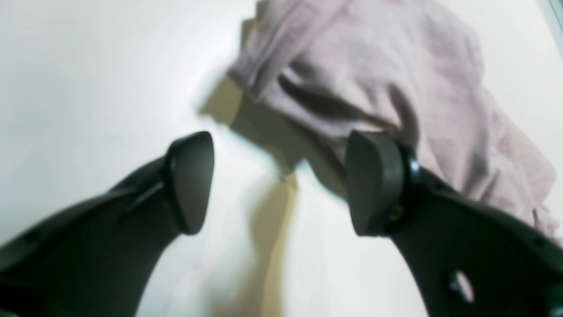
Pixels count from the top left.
Is the point at (x=407, y=194) in excess of 0.056 m from the lens? Yes or no? Yes.
Camera distance of the point at (x=322, y=144) (metres)? 0.161 m.
I want to know how far the point at (x=234, y=301) is from the point at (x=322, y=144). I need it in metres. 0.106 m.
Which one is closer to the lens, the point at (x=240, y=270) or the point at (x=33, y=147), in this image? The point at (x=33, y=147).
how far away is the point at (x=27, y=27) from the point at (x=407, y=194)
I need it in metres. 0.166 m.
